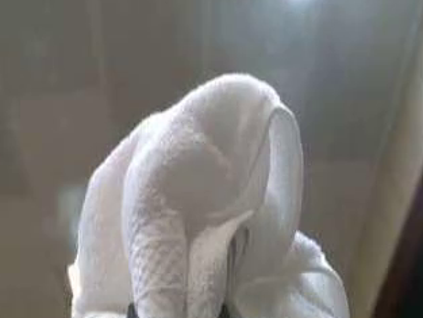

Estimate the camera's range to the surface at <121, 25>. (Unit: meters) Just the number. 1.10
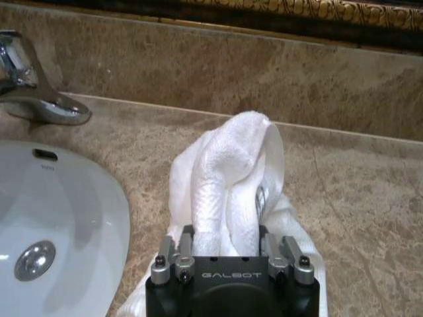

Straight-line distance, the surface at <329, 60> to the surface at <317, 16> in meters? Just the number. 0.07
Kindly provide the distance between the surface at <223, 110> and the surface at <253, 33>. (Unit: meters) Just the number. 0.13
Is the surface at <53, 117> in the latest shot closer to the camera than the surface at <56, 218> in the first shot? yes
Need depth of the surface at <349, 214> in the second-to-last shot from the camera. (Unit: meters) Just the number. 1.59
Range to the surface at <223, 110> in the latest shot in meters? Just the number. 0.48
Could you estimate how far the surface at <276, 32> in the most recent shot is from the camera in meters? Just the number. 0.40
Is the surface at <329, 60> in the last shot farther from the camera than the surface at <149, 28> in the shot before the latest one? no
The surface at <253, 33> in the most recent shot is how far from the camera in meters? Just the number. 0.40
